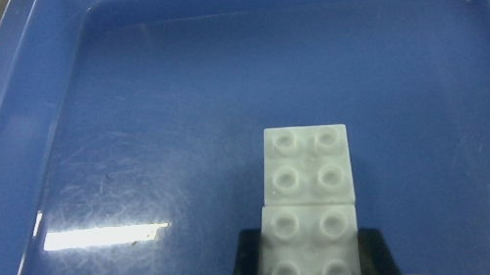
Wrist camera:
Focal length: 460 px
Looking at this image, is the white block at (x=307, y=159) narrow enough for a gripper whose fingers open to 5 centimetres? yes
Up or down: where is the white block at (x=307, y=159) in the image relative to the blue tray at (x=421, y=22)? down
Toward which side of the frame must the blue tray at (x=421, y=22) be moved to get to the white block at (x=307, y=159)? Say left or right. left
